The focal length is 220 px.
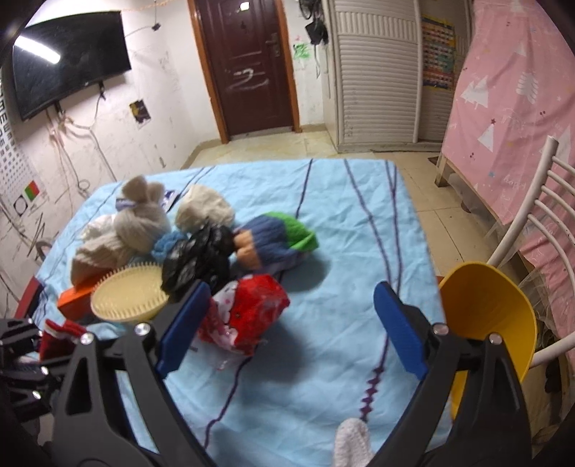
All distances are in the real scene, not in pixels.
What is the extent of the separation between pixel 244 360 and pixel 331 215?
0.140 meters

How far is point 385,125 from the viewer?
162.9 cm

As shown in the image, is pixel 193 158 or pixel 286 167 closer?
pixel 286 167

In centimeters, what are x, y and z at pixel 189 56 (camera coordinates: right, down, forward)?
(-103.1, -172.9, 158.3)

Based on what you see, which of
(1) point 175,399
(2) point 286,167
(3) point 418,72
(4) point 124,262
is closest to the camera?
(1) point 175,399

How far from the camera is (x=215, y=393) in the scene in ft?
0.339

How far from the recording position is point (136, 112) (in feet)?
3.912

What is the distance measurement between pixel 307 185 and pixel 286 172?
4.0 cm

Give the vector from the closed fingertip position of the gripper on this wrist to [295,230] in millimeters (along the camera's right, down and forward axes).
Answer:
(2, -33, 30)

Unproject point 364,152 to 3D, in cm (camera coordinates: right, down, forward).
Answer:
(63.9, -64.3, 178.7)

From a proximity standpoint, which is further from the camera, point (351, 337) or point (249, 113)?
point (249, 113)

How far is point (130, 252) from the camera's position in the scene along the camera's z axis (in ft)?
0.537

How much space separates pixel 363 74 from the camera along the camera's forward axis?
4.376ft

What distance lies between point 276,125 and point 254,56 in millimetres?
838

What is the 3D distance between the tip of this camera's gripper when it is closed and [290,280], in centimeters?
3.1

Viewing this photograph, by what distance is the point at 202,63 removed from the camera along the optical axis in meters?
1.647

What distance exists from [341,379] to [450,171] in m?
1.669

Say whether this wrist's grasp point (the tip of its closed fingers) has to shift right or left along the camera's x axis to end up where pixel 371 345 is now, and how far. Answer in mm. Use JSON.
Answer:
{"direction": "right", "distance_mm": 49}

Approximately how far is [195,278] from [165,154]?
77.11 inches

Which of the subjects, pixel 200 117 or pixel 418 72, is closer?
pixel 418 72

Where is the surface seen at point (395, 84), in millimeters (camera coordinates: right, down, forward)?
(840, -1135, 1362)

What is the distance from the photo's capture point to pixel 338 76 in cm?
135.4

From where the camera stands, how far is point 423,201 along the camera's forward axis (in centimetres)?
129.0

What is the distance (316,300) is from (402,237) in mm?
94

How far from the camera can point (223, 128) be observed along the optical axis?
2.208 meters

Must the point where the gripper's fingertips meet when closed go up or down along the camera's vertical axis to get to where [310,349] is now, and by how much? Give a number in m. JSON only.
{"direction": "down", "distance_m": 0.039}

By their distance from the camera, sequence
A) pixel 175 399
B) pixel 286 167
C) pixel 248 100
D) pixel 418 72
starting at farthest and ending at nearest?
pixel 248 100 > pixel 418 72 > pixel 286 167 > pixel 175 399
